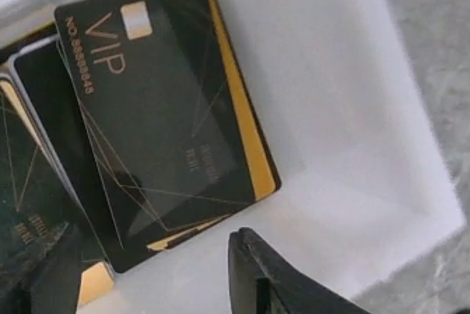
<question>What's the approach distance from the fingertips to the white plastic tray at pixel (353, 175) in metres?</question>
<answer>0.032 meters</answer>
<question>Checking alignment with the white plastic tray at pixel (353, 175): does the arm go left or right?</question>
<answer>Right</answer>
